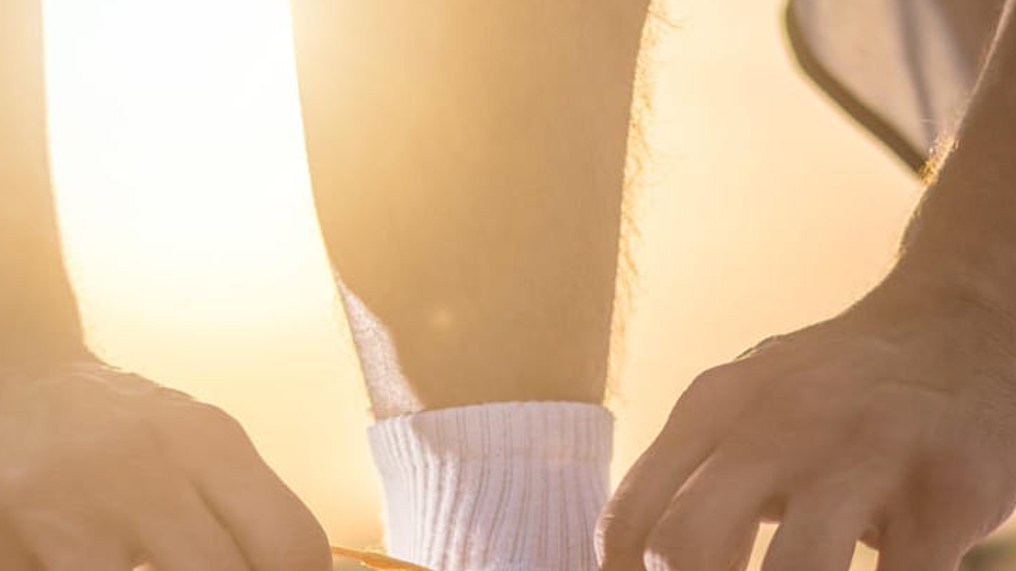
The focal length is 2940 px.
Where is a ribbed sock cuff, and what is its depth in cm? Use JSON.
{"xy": [498, 496], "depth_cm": 87.5}
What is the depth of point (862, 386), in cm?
72.0
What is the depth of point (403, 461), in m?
0.904
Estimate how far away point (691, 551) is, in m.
0.710
